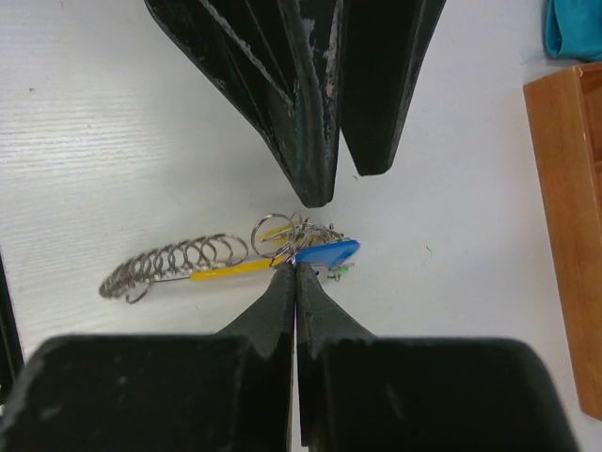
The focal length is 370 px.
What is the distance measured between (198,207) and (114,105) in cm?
8.5

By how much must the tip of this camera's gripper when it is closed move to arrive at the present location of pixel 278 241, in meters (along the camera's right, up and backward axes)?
(-0.015, 0.006, -0.125)

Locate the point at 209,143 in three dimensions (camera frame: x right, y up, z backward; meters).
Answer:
(-0.065, 0.059, -0.258)

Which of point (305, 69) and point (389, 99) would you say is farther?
point (389, 99)

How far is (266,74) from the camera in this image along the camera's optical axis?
9.4cm

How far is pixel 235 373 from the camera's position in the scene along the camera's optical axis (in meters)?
0.032

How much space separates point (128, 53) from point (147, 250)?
0.432 feet

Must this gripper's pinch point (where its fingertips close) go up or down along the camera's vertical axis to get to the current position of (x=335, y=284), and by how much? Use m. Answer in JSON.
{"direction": "down", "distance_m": 0.029}

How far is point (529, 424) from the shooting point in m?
0.029

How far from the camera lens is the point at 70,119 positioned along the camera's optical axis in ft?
0.757

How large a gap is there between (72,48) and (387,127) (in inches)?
8.85

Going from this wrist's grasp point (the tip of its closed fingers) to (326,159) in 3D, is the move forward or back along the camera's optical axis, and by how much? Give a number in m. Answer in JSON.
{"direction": "back", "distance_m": 0.050}

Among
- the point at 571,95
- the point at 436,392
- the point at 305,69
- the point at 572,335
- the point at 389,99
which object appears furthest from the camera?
the point at 572,335

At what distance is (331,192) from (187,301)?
177mm

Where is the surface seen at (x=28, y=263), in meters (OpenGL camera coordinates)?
(-0.167, -0.022, -0.223)

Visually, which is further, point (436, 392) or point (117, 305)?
point (117, 305)

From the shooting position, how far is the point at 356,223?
296 mm

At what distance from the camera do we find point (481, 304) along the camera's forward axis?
339 mm

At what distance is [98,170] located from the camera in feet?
0.773

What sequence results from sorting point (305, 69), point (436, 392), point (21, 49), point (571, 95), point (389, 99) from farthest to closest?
point (571, 95) > point (21, 49) > point (389, 99) > point (305, 69) > point (436, 392)

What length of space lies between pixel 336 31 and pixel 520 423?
0.074 m

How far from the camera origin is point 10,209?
220 millimetres

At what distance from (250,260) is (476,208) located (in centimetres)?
21.4

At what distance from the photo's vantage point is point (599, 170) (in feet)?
1.213

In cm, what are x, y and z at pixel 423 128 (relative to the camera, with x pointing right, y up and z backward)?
(10.7, 8.6, -31.8)

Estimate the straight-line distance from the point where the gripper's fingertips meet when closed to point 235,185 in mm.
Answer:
132

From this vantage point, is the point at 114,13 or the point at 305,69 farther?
the point at 114,13
